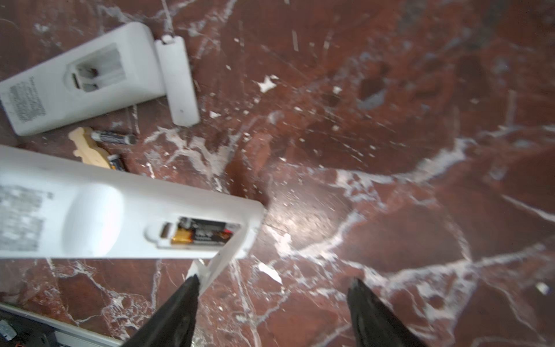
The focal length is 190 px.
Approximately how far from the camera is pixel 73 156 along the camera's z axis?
0.21 m

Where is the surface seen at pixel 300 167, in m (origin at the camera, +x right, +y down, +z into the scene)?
(0.024, -0.005, 0.159)

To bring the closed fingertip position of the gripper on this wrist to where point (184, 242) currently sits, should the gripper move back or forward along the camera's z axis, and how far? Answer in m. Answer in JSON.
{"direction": "forward", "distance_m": 0.038}

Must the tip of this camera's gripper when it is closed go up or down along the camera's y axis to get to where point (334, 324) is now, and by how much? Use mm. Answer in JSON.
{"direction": "down", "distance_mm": 83}

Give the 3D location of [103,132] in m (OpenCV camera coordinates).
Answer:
(-0.158, -0.038, 0.185)

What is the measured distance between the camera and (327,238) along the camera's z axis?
167 millimetres

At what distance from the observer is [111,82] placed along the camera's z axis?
16.4 centimetres

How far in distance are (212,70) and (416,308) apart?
0.820ft

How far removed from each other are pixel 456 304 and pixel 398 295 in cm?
4.2

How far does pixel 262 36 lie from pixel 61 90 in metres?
0.18

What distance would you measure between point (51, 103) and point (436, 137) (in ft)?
1.03

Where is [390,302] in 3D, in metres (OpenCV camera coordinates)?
(0.103, 0.103, 0.169)

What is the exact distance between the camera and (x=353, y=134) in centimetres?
14.4

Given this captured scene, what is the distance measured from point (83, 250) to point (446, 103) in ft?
0.76

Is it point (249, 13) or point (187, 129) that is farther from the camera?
point (187, 129)

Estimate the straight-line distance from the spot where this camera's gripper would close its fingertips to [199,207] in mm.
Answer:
64

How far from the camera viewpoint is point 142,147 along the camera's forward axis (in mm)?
188

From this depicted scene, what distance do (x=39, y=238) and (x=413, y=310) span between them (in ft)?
0.84

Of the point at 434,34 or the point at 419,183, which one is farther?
the point at 419,183

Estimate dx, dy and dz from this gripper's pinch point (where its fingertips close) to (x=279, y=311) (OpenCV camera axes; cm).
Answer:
(1.0, 7.9, 10.4)

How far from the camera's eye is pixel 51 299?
292 millimetres

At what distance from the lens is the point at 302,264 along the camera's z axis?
0.18 meters

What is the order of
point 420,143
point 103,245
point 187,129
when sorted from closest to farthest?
point 103,245, point 420,143, point 187,129

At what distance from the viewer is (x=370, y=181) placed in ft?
0.49

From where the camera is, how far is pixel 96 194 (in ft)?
0.32

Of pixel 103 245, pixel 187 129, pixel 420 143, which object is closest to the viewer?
pixel 103 245
